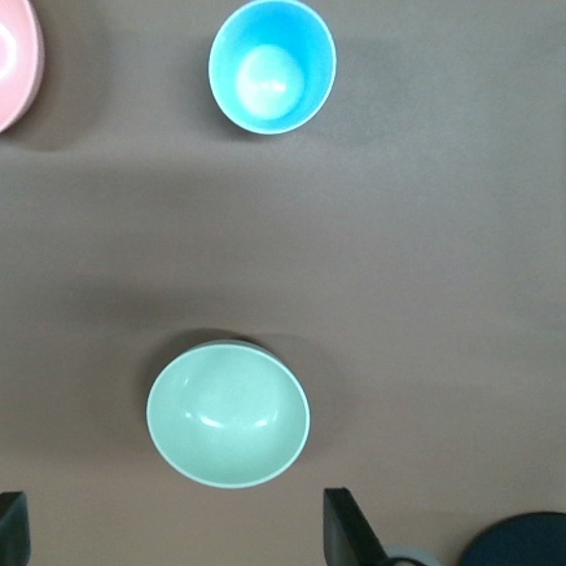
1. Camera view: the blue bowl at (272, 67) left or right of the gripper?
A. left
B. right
B
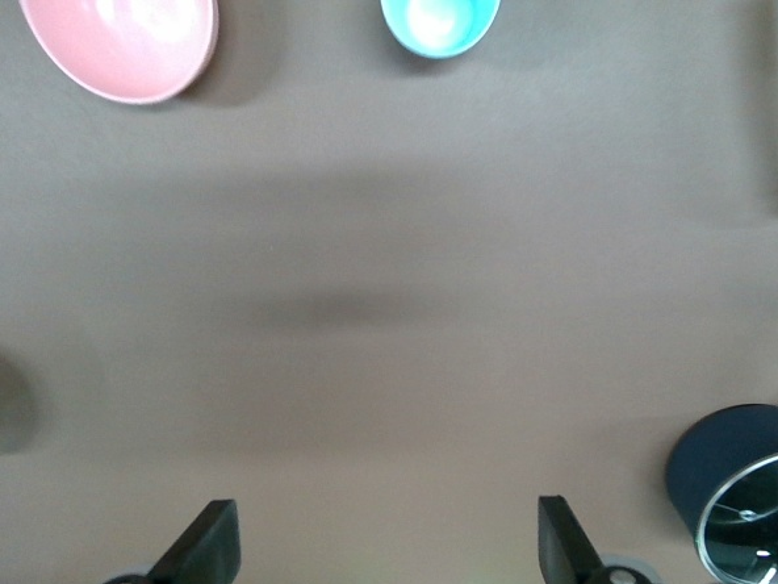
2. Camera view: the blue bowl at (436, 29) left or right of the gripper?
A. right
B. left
A
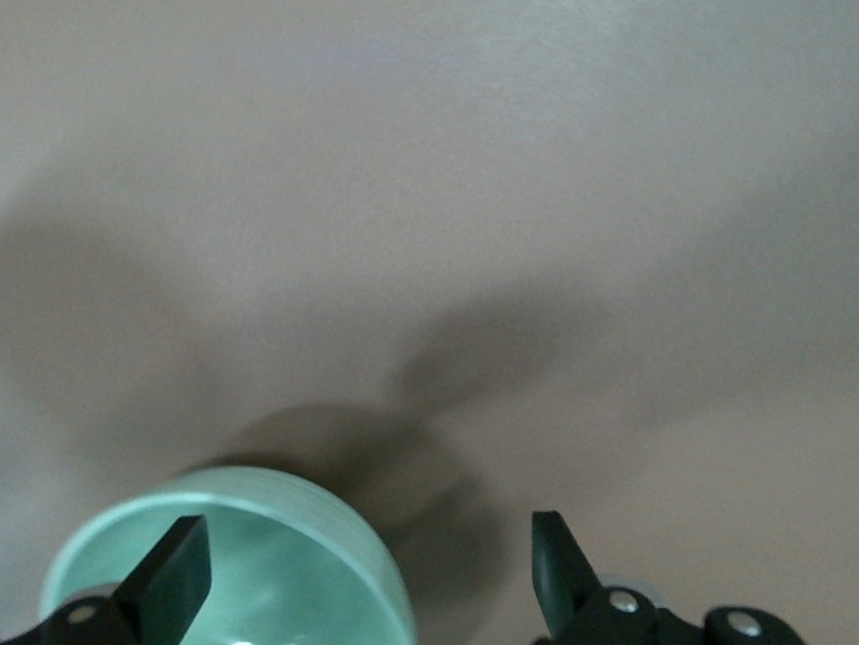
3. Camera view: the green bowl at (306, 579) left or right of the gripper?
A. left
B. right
A
